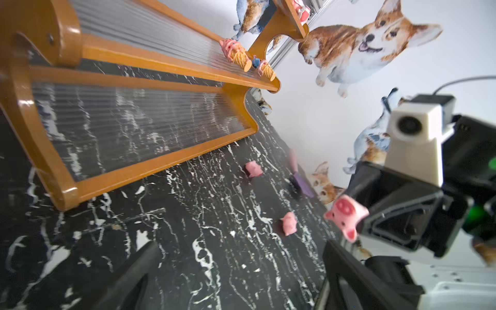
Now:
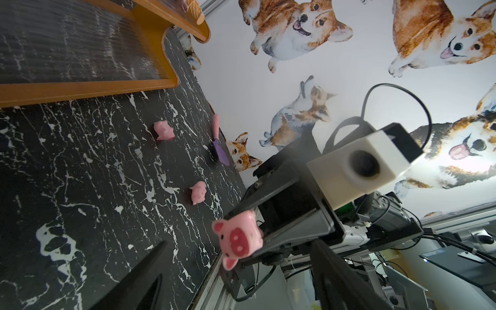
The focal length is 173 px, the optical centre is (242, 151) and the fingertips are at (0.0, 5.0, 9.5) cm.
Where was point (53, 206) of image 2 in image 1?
[198, 227]
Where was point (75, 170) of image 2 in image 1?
[206, 202]
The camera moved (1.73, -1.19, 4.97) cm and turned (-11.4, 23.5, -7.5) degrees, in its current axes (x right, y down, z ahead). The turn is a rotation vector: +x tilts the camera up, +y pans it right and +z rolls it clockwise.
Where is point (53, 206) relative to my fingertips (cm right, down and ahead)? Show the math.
In image 1: (198, 227)
Lens distortion: small
With the camera's turn undone = (198, 227) rotated by (11.4, -23.5, 7.5) degrees = (105, 188)
Shift in x = 105 - 53 = 52 px
Pixels from centre = 105 - 242 = -137 px
Depth = (focal length × move right - pixels from centre × move ahead) / shift = (173 × 1.73 - (-137) × 4.97) / 52 = (299.29 - (-680.89)) / 52 = 980.18 / 52 = 18.8 cm
Right of the camera ≈ -20.5 cm
Down from the camera ≈ 5.6 cm
From the fingertips = (right, down, depth) - fingertips = (-20.5, 5.6, 18.8) - (0.0, 5.0, 9.5) = (-20.5, 0.6, 9.3) cm
Between the fingers? no
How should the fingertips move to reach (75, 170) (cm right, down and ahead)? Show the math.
In image 1: (206, 202)
Lens distortion: small
With the camera's turn undone = (206, 202) rotated by (11.4, -23.5, 7.5) degrees = (117, 161)
Shift in x = 117 - 75 = 42 px
Pixels from centre = 117 - 242 = -125 px
Depth = (focal length × move right - pixels from centre × move ahead) / shift = (173 × 1.73 - (-125) × 4.97) / 42 = (299.29 - (-621.25)) / 42 = 920.54 / 42 = 21.9 cm
Right of the camera = (x - centre x) × depth / focal length = (75 - 242) × 21.9 / 173 = -21.1 cm
Down from the camera = (y - centre y) × depth / focal length = (170 - 151) × 21.9 / 173 = 2.4 cm
From the fingertips = (right, down, depth) - fingertips = (-21.1, 2.4, 21.9) - (0.0, 5.0, 9.5) = (-21.1, -2.6, 12.4) cm
Between the fingers? no
